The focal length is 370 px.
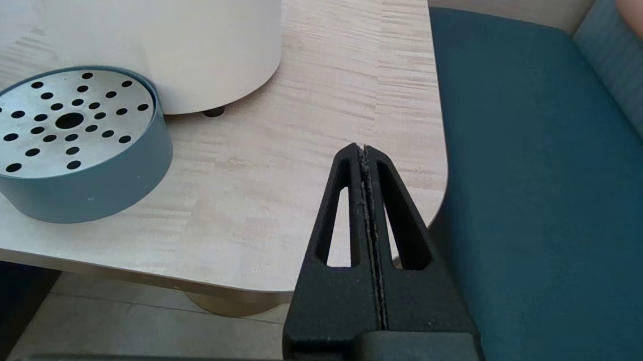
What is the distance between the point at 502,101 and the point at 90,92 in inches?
33.31

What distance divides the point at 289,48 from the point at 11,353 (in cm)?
104.3

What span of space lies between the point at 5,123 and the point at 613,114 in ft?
3.559

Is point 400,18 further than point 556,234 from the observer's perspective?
No

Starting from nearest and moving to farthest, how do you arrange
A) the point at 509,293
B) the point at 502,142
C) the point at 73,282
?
1. the point at 509,293
2. the point at 502,142
3. the point at 73,282

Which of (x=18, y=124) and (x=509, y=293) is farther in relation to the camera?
(x=509, y=293)

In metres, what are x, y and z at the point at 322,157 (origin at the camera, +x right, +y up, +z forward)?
(0.001, 0.020, 0.305)

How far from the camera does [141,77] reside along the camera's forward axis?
0.280 metres

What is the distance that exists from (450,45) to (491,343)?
2.595 feet

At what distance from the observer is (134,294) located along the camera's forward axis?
100.1 cm

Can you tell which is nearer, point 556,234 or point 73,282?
point 556,234

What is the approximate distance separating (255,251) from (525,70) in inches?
37.95

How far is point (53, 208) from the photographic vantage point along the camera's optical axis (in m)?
0.240

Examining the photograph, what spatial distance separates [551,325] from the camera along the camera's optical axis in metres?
0.526

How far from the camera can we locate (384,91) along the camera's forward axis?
0.369 metres

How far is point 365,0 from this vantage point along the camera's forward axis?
50.3 centimetres

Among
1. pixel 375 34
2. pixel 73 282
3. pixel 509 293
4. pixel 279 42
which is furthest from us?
pixel 73 282

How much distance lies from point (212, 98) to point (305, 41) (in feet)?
0.538

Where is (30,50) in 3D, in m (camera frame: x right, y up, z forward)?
(-0.301, 0.135, 0.376)

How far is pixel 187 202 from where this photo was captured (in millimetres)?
271

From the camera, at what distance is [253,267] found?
240mm

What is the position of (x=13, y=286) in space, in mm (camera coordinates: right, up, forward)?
(-742, -256, 888)

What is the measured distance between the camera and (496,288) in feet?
1.833
